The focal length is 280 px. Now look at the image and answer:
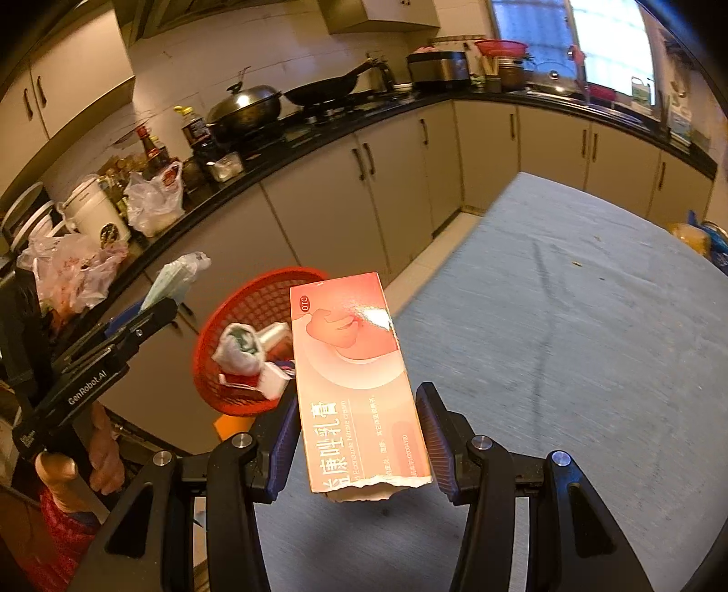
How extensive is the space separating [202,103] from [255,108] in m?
0.38

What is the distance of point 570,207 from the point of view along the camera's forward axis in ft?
1.09

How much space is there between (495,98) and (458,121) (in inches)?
10.75

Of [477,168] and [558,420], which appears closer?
[558,420]

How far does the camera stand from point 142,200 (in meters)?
0.52

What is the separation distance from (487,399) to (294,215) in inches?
30.81

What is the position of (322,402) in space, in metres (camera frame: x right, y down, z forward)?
(-0.014, 0.034, 0.104)

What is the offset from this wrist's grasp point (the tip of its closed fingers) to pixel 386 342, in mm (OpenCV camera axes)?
(11, -24, -9)

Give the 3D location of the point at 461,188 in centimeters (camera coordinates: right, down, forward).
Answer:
(62.2, -76.3, 149.3)

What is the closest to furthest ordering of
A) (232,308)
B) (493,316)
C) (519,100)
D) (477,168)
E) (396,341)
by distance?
(396,341) → (493,316) → (232,308) → (519,100) → (477,168)

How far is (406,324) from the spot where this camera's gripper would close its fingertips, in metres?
0.15

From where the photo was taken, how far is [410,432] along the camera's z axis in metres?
0.10

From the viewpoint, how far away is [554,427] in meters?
0.17

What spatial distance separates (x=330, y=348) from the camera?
4.68 inches

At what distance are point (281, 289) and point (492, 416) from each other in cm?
31.8

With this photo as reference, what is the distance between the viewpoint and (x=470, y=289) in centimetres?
27.8

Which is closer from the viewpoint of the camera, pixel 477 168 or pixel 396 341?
pixel 396 341

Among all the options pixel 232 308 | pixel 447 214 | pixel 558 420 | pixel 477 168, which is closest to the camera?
pixel 558 420

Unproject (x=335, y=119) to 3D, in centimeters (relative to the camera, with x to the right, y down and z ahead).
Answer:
(-8.7, -72.6, 85.4)

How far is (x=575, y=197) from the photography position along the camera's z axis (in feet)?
1.14

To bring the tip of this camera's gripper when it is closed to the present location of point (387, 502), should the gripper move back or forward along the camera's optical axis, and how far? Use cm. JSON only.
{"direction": "forward", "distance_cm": 3.9}

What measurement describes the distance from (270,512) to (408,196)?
126.5 centimetres

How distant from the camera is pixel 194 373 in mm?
292

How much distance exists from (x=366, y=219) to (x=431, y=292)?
842mm

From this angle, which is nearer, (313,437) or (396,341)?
(313,437)

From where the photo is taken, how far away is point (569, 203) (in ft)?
1.11

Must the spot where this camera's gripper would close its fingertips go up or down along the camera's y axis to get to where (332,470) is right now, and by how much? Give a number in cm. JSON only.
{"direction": "down", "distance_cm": 1.8}
